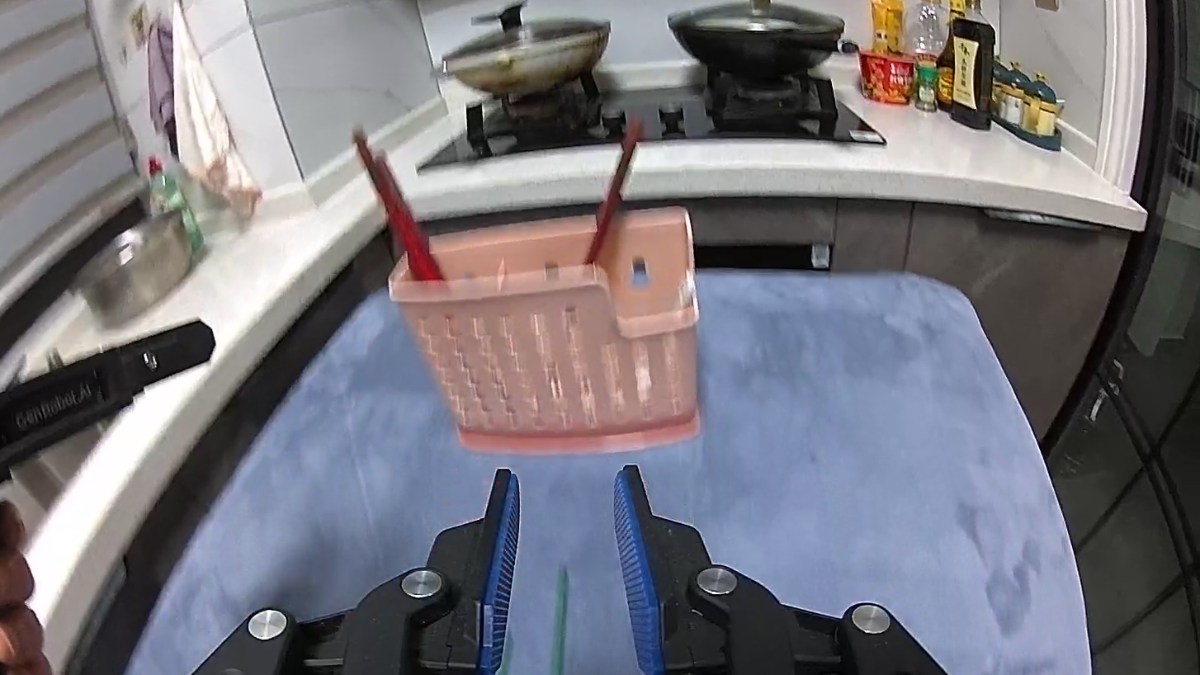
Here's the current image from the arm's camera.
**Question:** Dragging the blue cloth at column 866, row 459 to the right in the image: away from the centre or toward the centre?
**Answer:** away from the centre

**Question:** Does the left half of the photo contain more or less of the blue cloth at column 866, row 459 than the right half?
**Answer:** less

